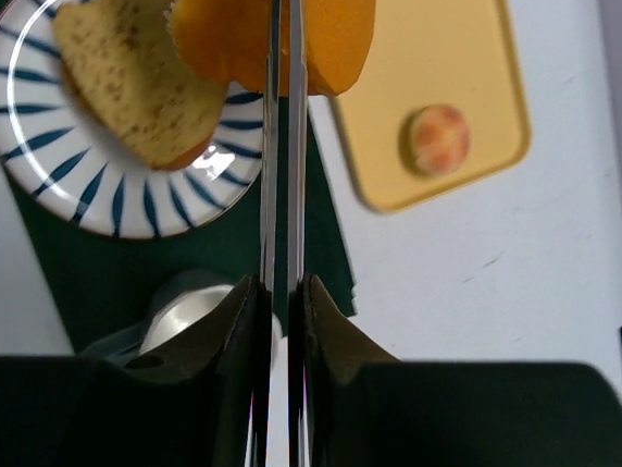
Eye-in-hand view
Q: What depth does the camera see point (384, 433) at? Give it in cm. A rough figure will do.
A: 3 cm
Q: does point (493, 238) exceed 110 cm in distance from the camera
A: nope
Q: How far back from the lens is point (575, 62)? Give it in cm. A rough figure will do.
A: 50 cm
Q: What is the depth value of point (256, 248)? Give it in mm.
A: 361 mm
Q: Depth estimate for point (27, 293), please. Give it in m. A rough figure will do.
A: 0.31 m
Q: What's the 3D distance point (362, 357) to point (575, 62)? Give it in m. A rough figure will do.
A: 0.57 m
